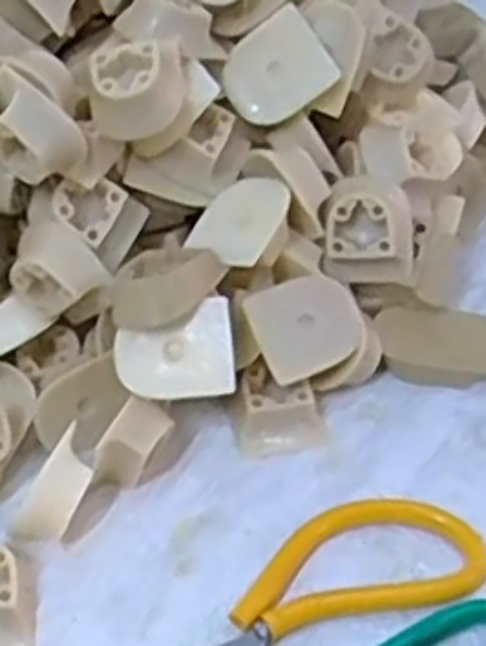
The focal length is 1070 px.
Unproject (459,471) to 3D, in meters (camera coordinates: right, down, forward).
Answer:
(0.093, 0.064, 0.475)

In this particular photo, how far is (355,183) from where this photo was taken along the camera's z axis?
1.628ft

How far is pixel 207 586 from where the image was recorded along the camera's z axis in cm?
43.5

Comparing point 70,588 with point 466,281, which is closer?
point 70,588

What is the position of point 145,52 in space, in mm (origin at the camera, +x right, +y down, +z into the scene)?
(-42, -117, 459)

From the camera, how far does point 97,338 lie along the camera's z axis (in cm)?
48.2

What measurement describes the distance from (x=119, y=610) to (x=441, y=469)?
0.152 meters

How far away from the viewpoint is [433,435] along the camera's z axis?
0.493 m

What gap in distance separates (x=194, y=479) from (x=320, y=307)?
96 mm

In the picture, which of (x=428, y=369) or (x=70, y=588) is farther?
(x=428, y=369)

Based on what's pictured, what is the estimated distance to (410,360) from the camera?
0.507 metres

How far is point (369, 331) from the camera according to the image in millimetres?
504

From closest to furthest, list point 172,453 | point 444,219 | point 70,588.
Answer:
point 70,588 < point 172,453 < point 444,219

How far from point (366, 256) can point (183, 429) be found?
0.374 feet

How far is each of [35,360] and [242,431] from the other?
10.4cm

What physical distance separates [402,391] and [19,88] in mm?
224

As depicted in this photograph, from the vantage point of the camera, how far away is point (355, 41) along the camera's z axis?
19.37 inches

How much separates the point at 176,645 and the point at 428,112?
0.927ft

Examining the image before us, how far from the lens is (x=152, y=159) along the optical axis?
19.53 inches

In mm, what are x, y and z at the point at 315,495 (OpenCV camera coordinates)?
(30, 74, 464)

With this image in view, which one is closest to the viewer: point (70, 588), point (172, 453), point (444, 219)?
point (70, 588)

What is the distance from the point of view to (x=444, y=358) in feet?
1.675

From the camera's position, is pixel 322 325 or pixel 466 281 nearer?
pixel 322 325
